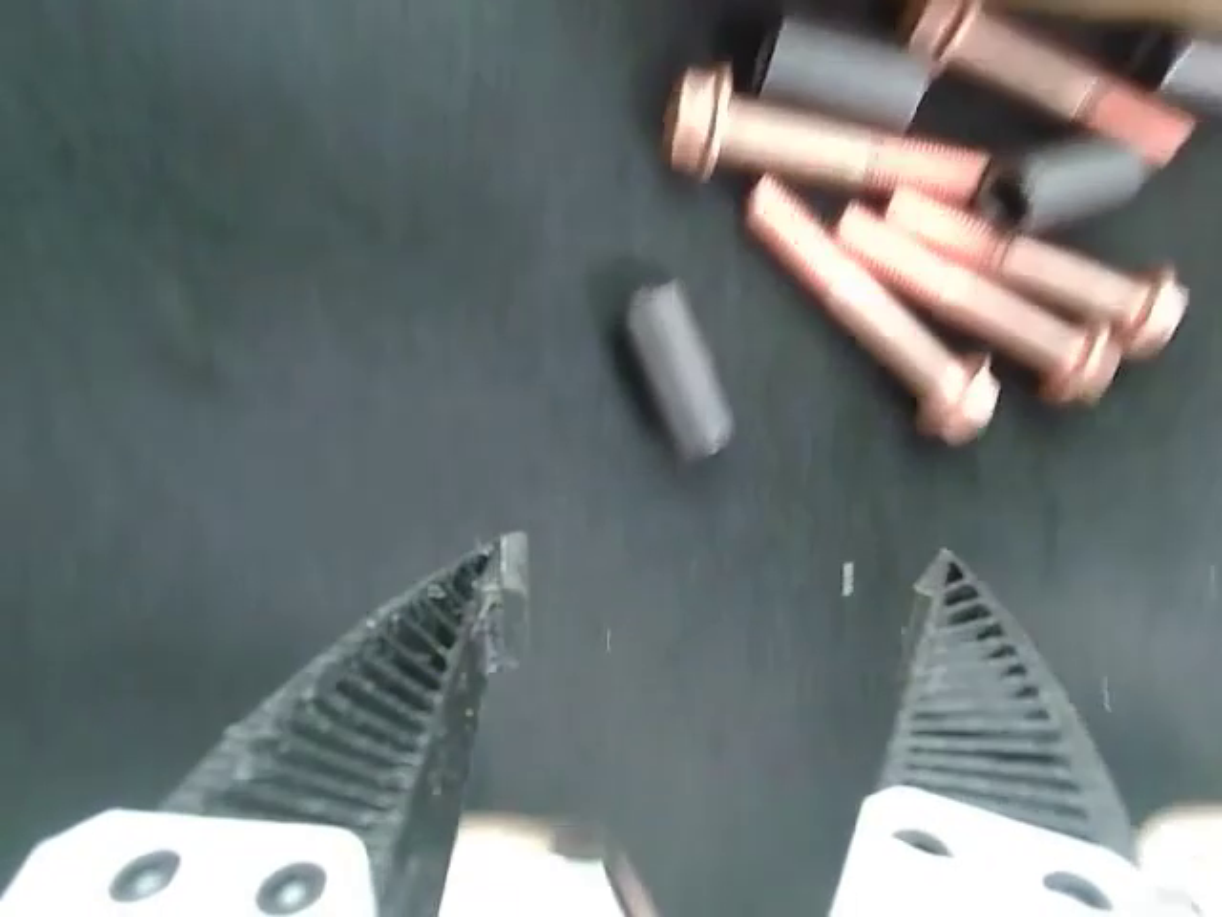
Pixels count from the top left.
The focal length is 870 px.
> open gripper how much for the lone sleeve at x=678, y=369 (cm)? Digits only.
1.5
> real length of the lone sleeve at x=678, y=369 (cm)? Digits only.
4.1
